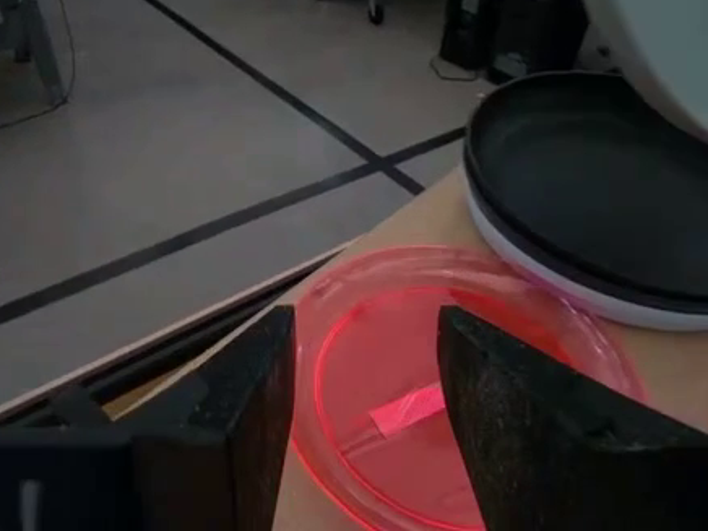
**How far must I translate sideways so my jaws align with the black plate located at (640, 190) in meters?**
right by 0.174 m

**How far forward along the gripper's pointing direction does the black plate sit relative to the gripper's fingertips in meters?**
about 0.204 m

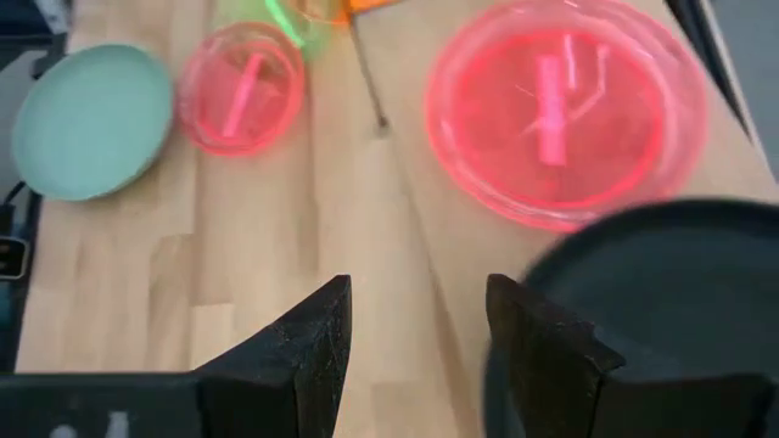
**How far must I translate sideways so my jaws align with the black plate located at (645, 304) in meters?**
right by 0.113 m

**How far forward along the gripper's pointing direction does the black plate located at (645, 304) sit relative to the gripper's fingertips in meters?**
about 0.066 m

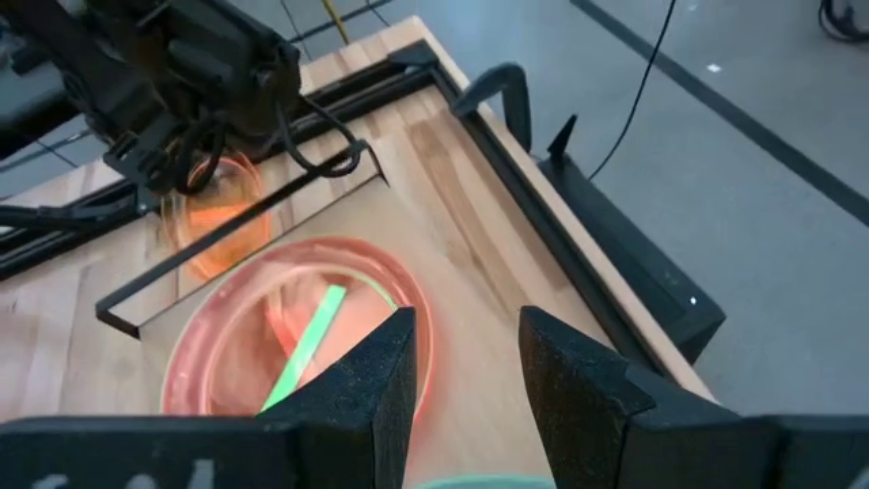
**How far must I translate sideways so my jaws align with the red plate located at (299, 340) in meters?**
left by 0.089 m

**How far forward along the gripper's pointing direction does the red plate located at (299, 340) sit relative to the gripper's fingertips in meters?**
about 0.129 m

